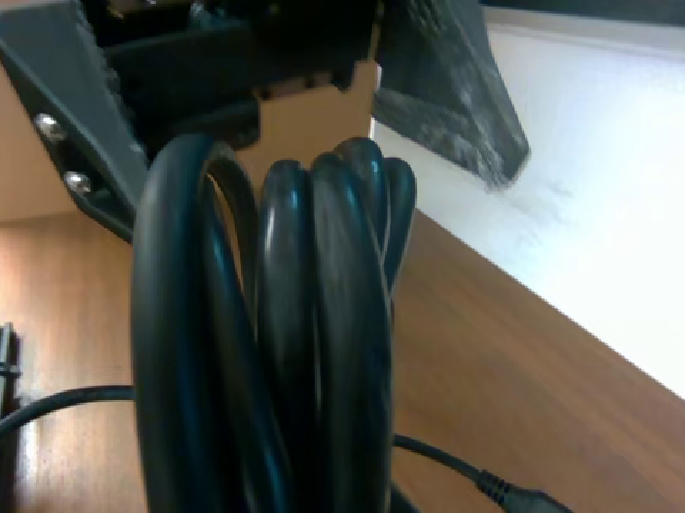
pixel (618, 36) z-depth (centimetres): 61
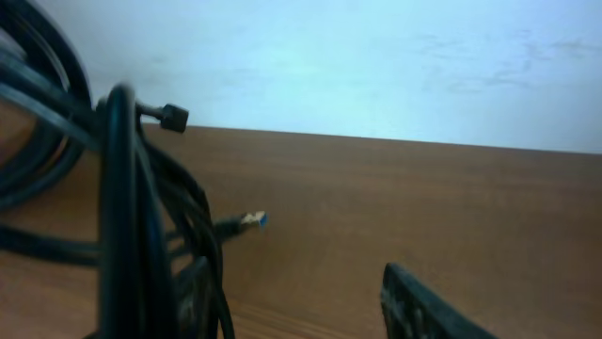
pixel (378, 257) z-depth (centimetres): 43
